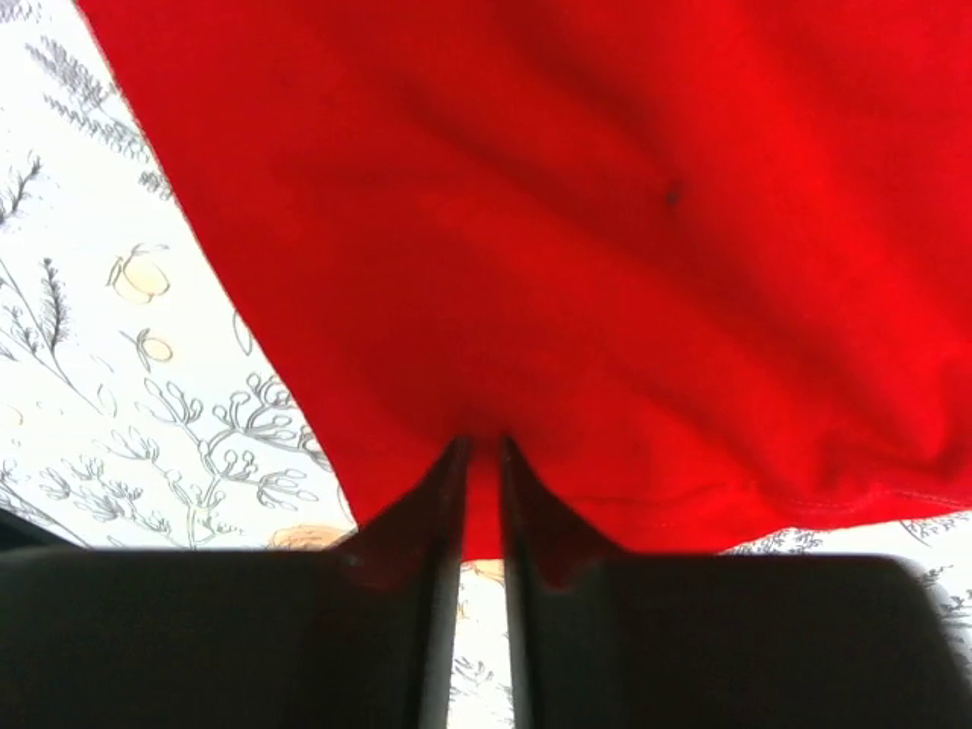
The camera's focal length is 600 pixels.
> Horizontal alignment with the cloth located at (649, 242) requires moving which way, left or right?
Right
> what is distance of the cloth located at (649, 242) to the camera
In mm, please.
112 millimeters
